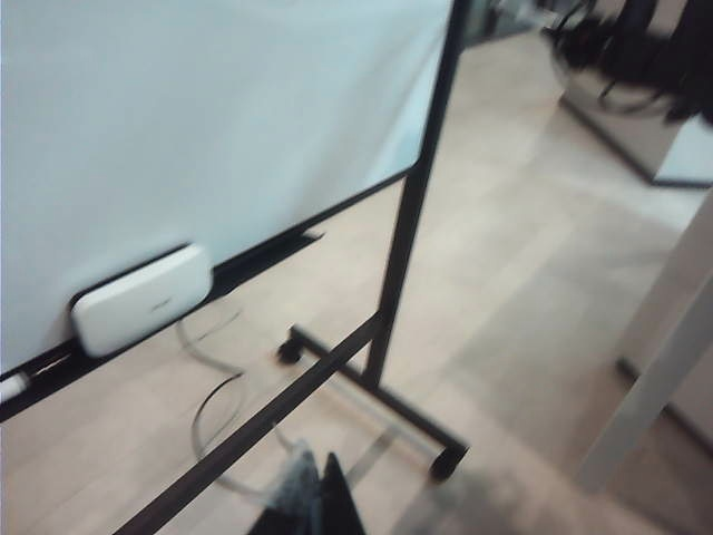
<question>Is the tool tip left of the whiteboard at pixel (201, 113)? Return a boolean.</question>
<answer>false</answer>
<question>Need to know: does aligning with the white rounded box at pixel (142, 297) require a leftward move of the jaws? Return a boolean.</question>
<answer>true</answer>
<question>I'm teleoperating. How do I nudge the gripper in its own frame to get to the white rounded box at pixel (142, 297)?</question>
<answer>left 7.6 inches, down 6.3 inches, forward 12.4 inches</answer>
